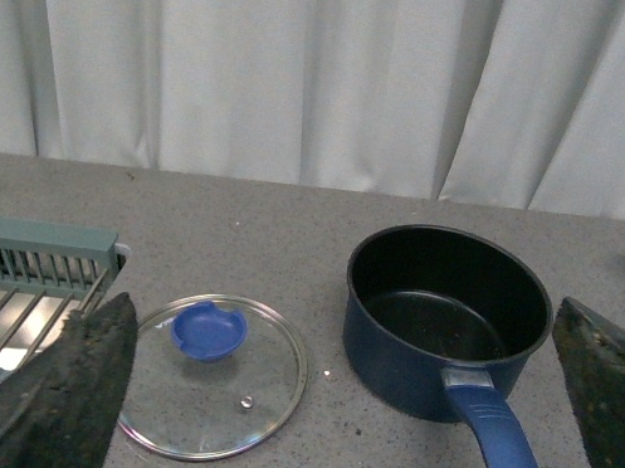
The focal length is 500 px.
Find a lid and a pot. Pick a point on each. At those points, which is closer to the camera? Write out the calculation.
Lid: at (218, 379), depth: about 42.8 cm
Pot: at (448, 313), depth: about 51.0 cm
Compare the depths: 42.8 < 51.0
Closer to the camera: lid
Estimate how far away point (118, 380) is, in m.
0.090
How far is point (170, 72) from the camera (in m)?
0.650
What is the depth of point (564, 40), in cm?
58.2
